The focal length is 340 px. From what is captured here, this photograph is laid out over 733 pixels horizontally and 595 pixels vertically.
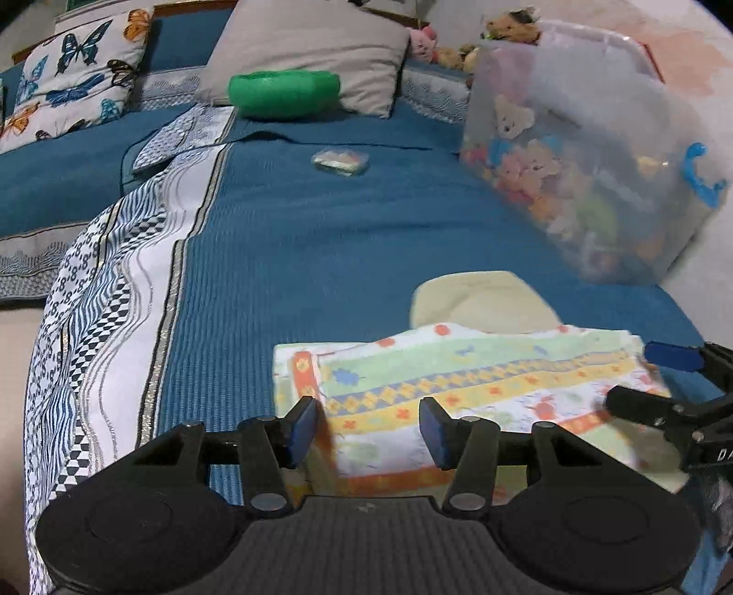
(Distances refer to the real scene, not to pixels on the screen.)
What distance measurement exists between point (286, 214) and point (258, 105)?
1.556 feet

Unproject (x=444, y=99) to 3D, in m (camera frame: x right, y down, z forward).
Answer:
(0.190, -0.562, 0.708)

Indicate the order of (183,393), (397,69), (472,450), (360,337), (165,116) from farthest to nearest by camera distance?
(397,69), (165,116), (360,337), (183,393), (472,450)

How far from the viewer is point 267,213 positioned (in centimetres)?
30.8

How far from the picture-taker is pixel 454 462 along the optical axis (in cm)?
10.2

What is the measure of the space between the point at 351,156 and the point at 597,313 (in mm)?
373

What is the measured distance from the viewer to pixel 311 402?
0.455 ft

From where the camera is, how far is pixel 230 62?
28.08 inches

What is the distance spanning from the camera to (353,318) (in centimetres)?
22.9

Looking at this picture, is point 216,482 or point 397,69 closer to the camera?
point 216,482

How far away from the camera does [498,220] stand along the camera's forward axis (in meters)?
0.40

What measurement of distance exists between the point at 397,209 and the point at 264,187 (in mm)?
151

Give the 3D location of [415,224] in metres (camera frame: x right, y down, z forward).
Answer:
(0.047, -0.101, 0.336)

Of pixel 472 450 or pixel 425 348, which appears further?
pixel 425 348

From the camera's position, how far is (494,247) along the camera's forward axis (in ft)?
1.11

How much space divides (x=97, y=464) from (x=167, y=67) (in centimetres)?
126.7

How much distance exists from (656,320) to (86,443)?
0.58 m

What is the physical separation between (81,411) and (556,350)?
32.5 centimetres

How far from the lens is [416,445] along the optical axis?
15.8 centimetres

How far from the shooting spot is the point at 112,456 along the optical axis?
0.13 m

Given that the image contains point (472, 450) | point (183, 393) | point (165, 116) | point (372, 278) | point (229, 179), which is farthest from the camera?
point (165, 116)

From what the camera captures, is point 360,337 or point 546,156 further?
point 546,156

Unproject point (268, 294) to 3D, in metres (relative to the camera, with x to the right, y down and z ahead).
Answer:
(-0.071, -0.020, 0.233)
